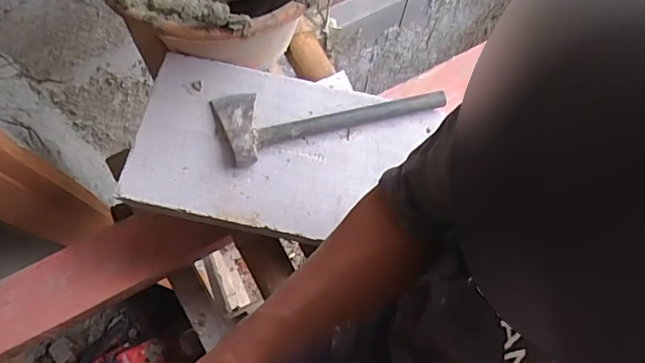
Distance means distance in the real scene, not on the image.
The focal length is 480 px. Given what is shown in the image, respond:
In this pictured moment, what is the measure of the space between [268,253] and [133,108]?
71.4 centimetres

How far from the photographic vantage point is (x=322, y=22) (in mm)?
1295

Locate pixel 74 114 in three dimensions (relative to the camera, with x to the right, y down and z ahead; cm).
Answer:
(-56.3, -15.1, 107.5)

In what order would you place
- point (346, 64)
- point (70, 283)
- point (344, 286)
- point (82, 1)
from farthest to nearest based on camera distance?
point (346, 64), point (82, 1), point (70, 283), point (344, 286)

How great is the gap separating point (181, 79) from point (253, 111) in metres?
0.102

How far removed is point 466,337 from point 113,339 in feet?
7.203

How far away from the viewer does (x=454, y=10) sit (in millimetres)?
1581

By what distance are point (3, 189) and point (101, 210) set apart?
25.1 centimetres

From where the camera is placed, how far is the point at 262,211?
1.876ft

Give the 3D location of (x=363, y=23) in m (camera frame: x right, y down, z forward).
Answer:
(0.114, -0.446, 1.367)

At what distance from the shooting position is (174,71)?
1.969ft

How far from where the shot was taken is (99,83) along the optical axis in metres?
1.043

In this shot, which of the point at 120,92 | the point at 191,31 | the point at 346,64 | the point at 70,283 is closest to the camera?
the point at 191,31

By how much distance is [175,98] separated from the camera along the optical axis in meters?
0.597

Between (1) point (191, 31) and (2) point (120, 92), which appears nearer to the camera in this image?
(1) point (191, 31)

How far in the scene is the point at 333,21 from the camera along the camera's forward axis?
1.301 meters

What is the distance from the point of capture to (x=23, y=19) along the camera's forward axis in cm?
81.1

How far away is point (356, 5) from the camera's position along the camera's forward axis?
1331 millimetres

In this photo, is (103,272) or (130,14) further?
(103,272)

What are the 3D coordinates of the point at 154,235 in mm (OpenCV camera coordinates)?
(-238, 76, 675)

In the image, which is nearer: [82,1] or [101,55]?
[82,1]

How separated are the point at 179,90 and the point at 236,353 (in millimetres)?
361

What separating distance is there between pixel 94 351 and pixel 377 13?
181.2 cm
